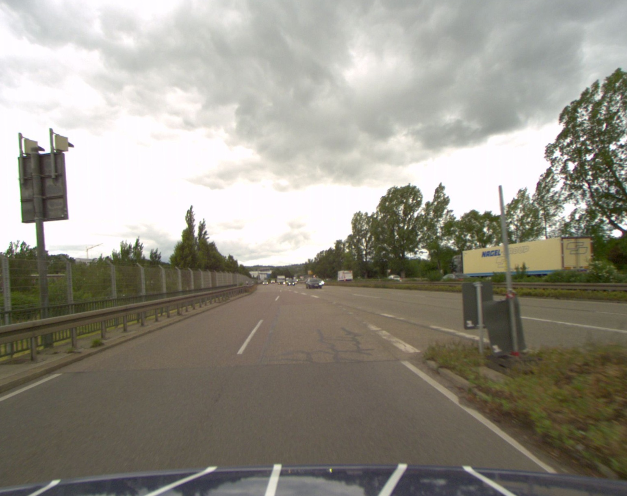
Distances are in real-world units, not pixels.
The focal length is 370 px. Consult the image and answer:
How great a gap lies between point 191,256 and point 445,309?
20.2 m

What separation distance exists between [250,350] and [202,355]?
3.63ft

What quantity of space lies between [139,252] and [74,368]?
235 ft

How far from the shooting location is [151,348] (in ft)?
28.8

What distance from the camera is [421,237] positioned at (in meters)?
82.7

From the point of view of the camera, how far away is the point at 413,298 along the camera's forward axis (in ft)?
82.9

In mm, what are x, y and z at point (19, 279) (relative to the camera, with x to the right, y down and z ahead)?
(-6520, 694, 7523)

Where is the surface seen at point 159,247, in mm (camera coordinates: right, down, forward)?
(-32415, 54, 74240)

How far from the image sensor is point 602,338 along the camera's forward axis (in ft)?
30.1

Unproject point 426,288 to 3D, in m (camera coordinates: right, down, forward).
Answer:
(9.71, 3.71, 33.76)

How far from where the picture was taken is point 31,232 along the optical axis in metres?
8.47

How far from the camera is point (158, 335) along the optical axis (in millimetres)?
11015

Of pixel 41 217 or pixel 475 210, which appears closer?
pixel 41 217

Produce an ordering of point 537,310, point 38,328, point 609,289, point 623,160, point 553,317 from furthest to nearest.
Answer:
point 623,160
point 609,289
point 537,310
point 553,317
point 38,328

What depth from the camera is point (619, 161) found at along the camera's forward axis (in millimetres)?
40825

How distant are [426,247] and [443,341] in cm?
7426

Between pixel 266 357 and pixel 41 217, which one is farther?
pixel 41 217

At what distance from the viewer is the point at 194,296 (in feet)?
67.7

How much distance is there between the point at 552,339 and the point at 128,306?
1242 cm

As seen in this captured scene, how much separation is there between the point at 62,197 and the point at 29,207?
3.18ft

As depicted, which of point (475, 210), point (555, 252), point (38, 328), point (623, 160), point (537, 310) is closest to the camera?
point (38, 328)

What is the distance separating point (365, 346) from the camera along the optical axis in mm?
8886

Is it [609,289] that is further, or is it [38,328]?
[609,289]
